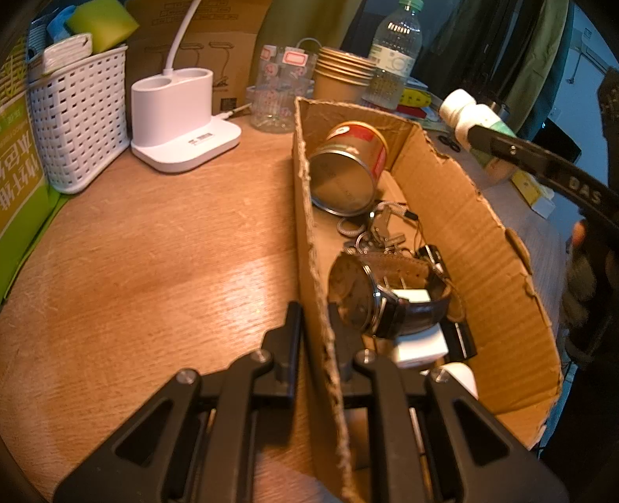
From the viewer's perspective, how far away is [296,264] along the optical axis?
0.155 m

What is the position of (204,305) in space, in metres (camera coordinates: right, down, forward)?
(-0.058, 0.030, 0.122)

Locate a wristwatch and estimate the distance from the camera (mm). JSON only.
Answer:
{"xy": [384, 297], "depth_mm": 102}

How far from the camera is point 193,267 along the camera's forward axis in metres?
0.134

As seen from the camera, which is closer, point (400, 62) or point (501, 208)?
point (400, 62)

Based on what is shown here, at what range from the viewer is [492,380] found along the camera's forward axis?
104 millimetres

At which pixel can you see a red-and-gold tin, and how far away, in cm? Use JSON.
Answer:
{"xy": [351, 169], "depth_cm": 15.4}

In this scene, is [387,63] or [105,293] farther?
[387,63]

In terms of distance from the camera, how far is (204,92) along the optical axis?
187 millimetres

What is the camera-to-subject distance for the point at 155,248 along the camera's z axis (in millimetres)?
134

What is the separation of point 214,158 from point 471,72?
1.238 metres

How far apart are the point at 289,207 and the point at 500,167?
0.543 feet

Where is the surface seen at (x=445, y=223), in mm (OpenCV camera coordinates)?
(108, -23, 170)

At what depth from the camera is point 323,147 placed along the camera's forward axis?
155 mm

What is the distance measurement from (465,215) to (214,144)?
222mm

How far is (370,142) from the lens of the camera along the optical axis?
0.163 metres

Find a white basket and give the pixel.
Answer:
(78,114)

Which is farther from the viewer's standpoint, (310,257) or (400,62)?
(400,62)

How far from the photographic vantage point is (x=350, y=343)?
0.085 m

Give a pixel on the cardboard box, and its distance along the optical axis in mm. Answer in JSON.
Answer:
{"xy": [488, 279], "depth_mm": 125}

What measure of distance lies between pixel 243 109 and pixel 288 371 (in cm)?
30.7
